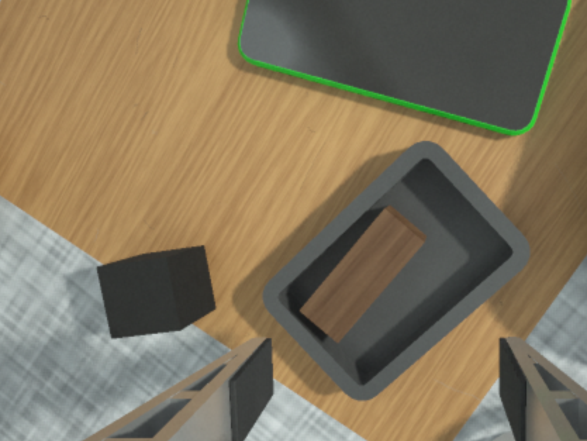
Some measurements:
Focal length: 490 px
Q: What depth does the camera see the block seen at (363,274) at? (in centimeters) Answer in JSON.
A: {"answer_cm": 22.2}
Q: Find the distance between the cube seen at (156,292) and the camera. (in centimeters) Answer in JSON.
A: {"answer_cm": 24.3}
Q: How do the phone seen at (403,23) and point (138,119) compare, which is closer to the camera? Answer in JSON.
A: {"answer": "phone seen at (403,23)"}
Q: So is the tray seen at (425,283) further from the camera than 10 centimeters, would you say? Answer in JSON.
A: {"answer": true}
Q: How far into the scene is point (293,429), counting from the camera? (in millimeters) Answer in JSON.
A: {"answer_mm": 268}
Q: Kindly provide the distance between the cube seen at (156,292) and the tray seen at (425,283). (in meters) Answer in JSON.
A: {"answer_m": 0.125}
